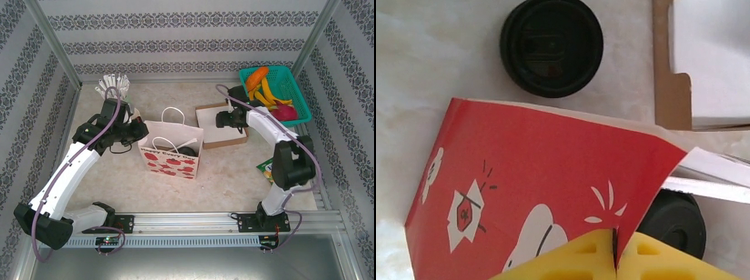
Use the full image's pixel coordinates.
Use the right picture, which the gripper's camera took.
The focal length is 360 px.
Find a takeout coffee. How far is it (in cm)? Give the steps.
Pixel: (552, 44)
Edge pixels: (500, 46), (603, 46)
Span in pixels = 603 − 500 = 103 px
True span ≈ 9.3 cm
Distance from the camera = focal length × true span ÷ span in pixels = 360 × 9.3 ÷ 103 = 32.5 cm
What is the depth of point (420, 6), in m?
0.28
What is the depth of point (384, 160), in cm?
27.0
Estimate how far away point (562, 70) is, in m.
0.33
